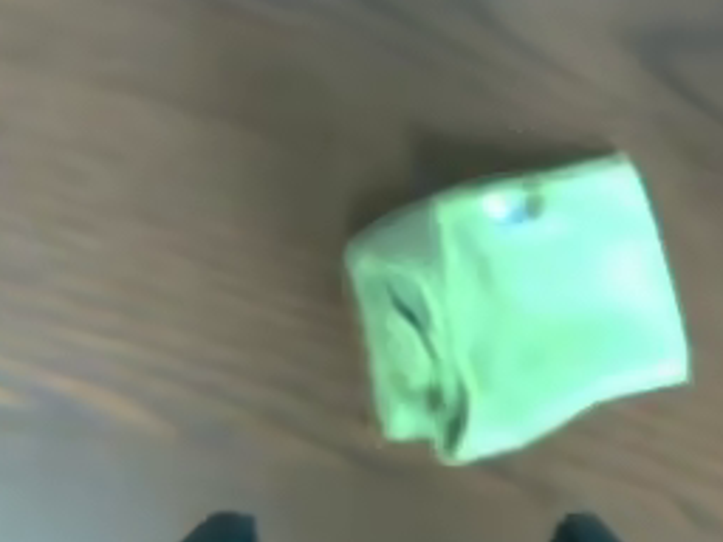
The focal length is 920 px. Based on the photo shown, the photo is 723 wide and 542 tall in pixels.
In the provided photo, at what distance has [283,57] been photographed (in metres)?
0.428

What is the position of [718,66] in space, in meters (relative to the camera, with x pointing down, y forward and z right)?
(-0.116, 0.506, 0.202)

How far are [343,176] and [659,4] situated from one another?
0.713ft

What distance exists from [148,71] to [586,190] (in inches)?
8.07

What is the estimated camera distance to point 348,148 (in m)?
0.430

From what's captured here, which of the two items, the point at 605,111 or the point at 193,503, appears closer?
the point at 193,503

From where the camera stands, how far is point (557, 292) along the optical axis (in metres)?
0.403

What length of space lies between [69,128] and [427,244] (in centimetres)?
16.1

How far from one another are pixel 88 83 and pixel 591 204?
0.756ft

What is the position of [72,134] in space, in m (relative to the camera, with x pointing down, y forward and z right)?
(-0.058, 0.393, -0.123)

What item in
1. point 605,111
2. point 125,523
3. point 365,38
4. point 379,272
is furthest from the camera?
point 605,111

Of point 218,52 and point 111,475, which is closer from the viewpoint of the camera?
point 111,475

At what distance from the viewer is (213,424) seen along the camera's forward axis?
38.9 cm

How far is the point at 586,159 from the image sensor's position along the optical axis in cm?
46.8

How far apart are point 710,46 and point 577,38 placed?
0.086 meters

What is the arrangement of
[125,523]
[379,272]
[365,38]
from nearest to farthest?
1. [125,523]
2. [379,272]
3. [365,38]

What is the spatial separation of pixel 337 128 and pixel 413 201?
0.164 ft

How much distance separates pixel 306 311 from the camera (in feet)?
1.345

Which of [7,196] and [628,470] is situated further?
[628,470]

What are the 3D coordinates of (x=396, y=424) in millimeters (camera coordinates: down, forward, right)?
(67, 405, 16)

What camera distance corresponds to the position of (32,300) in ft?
1.235

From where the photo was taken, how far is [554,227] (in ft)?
1.335

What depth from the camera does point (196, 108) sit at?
0.411 metres
